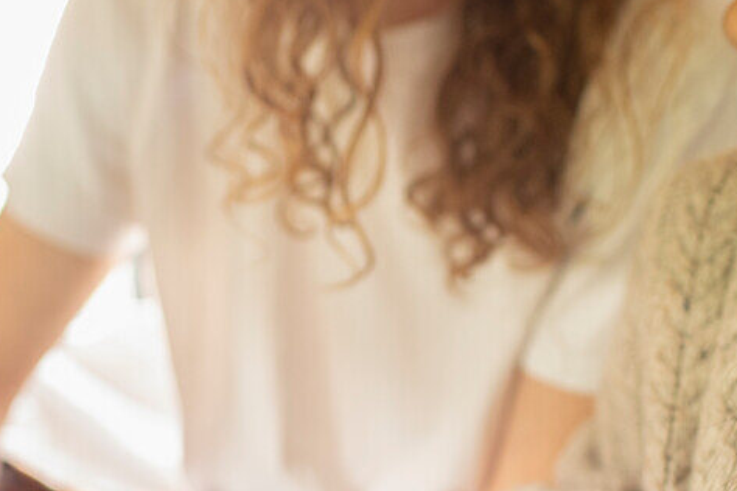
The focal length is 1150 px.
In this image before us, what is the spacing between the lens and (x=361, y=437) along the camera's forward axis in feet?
2.89

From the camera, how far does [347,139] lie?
2.74ft

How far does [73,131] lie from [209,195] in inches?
4.3

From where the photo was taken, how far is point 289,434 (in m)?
0.88

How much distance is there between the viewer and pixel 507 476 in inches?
34.5

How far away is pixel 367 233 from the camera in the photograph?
85 cm

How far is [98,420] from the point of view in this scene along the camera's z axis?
3.58 ft

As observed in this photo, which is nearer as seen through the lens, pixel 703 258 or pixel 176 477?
pixel 703 258

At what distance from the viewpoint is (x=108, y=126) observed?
86 cm

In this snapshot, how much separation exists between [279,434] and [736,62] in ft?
1.41

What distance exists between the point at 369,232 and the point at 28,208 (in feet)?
0.81

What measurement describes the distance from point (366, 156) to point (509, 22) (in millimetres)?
136

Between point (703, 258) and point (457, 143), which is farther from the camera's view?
point (457, 143)

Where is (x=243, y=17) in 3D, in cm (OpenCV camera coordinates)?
(-9, -16, 81)

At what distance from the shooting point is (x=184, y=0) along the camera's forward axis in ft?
2.80

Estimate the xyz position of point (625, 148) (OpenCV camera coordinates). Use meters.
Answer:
(0.18, -0.07, 0.84)

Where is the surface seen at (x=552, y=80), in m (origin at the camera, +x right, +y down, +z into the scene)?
(0.13, -0.11, 0.81)

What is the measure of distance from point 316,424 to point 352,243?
15 centimetres

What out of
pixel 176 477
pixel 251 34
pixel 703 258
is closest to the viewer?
pixel 703 258

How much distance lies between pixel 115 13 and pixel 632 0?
374mm

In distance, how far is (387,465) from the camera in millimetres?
878

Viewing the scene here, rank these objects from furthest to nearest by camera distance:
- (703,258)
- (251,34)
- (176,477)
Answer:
(176,477), (251,34), (703,258)
